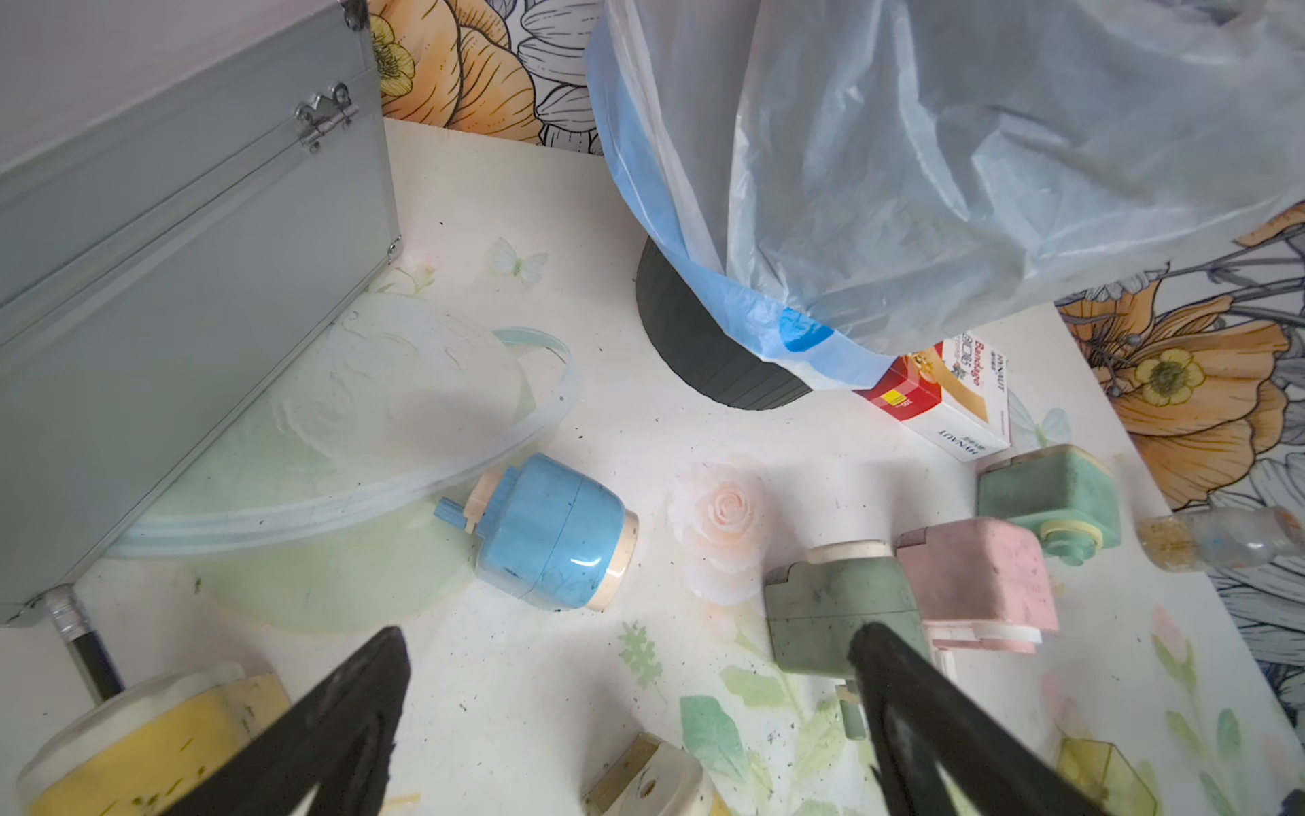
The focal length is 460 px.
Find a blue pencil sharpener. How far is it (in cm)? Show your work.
Position in the image: (554, 525)
Edges: (470, 496), (623, 573)
Size in pixels = √((623 − 470)² + (573 − 496)²) = 171 px
True size ≈ 7.9 cm
Depth = focal length × true size / size in pixels = 460 × 7.9 / 171 = 21.3 cm
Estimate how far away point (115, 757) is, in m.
0.136
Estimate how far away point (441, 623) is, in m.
0.250
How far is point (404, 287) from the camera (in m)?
0.320
